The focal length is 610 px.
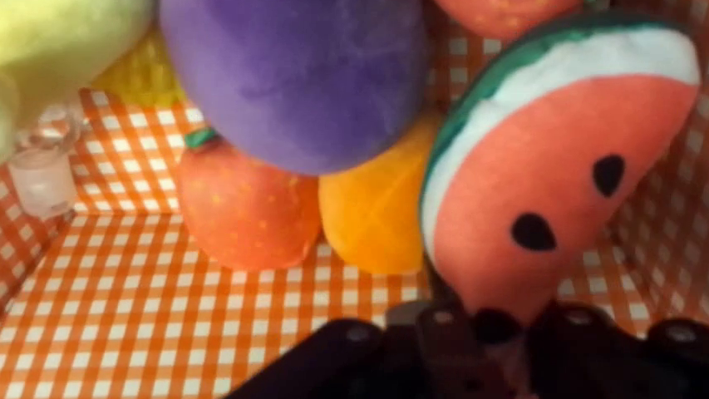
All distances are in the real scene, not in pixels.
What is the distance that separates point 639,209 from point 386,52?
12.3cm

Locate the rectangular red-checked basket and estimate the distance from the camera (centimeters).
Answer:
(158, 347), 21.4 centimeters

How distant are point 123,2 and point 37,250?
148 mm

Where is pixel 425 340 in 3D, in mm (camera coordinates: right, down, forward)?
(14, 28, 119)

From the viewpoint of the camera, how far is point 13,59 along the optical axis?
12.9 cm

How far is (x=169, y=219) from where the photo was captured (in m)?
0.25

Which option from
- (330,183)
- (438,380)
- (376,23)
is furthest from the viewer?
(330,183)

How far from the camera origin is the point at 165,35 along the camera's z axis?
14.0cm

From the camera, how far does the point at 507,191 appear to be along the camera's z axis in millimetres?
122

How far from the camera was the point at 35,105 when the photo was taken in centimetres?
13.7

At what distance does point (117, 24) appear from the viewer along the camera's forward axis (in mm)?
135

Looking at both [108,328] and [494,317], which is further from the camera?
[108,328]

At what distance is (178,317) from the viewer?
0.724ft

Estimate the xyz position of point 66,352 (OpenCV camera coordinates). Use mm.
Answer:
(-102, 54, 216)

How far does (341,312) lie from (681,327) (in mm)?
118

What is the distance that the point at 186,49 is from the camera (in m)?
0.14

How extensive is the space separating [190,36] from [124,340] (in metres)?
0.13

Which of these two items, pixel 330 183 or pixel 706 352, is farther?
pixel 330 183
